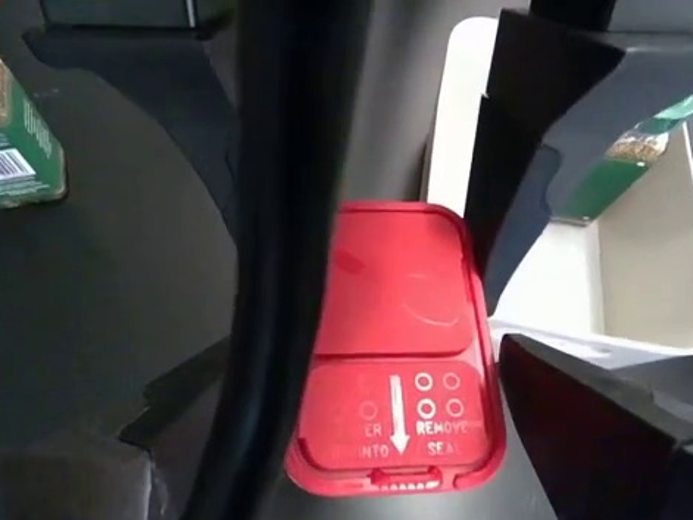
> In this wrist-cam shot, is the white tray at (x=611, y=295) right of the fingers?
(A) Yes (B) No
A
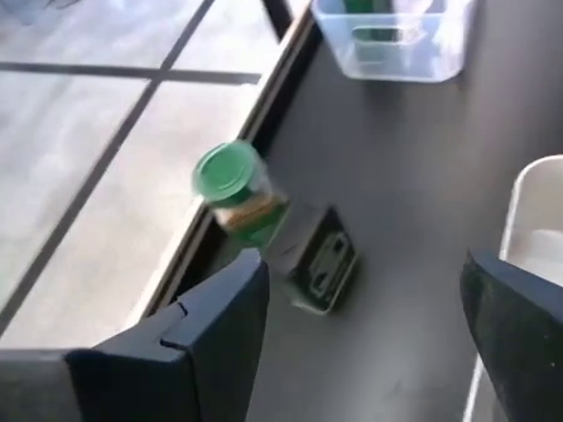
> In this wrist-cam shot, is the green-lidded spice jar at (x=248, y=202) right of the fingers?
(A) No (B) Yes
A
